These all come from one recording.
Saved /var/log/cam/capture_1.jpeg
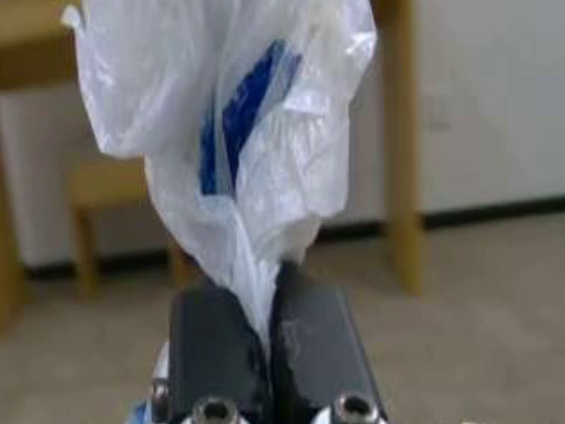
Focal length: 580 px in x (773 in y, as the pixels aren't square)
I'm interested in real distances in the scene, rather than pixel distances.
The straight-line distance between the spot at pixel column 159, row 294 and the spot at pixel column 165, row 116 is 7 ft.
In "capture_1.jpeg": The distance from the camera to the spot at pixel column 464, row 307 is 6 ft.
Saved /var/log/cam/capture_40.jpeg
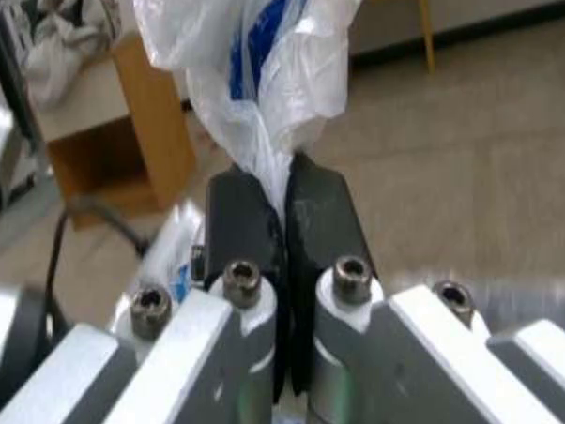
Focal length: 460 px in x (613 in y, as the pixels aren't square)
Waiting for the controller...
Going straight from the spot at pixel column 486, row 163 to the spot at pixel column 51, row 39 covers 4 ft.
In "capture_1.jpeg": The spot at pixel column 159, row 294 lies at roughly 7 ft from the camera.
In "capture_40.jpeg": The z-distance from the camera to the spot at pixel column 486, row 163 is 4 ft.
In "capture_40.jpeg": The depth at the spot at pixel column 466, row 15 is 6 ft.
